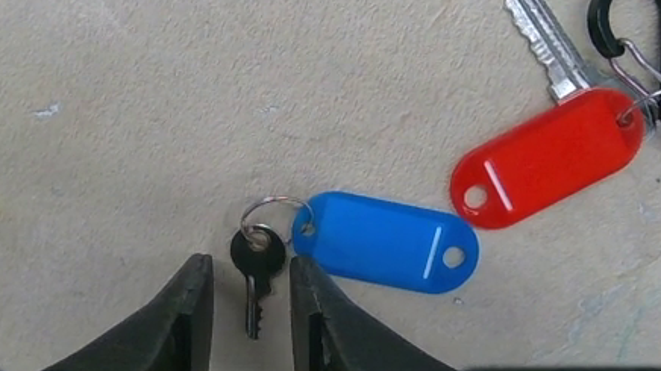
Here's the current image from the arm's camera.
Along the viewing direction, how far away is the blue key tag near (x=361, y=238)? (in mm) 151 mm
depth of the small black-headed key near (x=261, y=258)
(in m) 0.153 m
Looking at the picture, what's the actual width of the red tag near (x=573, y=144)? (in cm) 2.1 cm
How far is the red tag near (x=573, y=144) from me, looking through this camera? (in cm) 14.5 cm
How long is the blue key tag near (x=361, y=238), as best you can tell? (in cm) 4.9 cm
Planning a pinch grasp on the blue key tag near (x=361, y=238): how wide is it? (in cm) 2.1 cm
